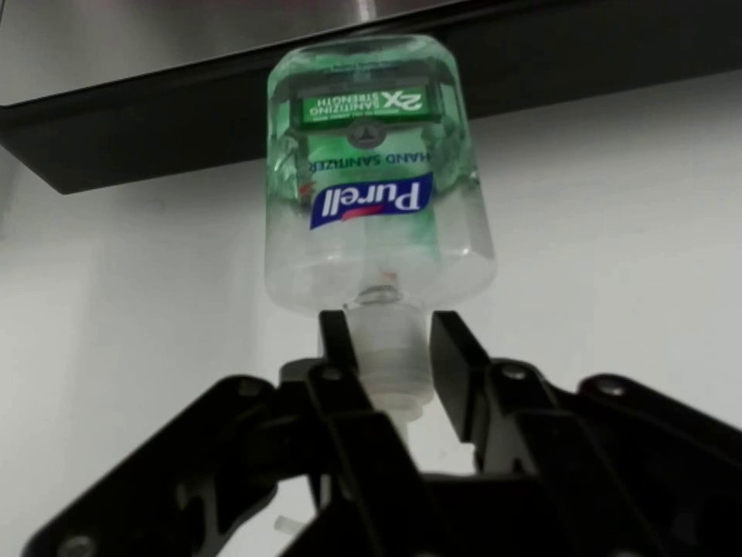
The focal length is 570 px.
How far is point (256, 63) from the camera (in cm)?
23.4
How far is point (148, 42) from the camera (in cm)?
25.1
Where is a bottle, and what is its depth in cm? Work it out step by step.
Pixel: (379, 252)
Edges: (266, 234), (489, 234)
Apparent size = 489 - 266 = 223 px
Real size: about 6.9 cm
Depth = focal length * real size / apparent size = 570 * 6.9 / 223 = 17.6 cm
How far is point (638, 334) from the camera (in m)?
0.25
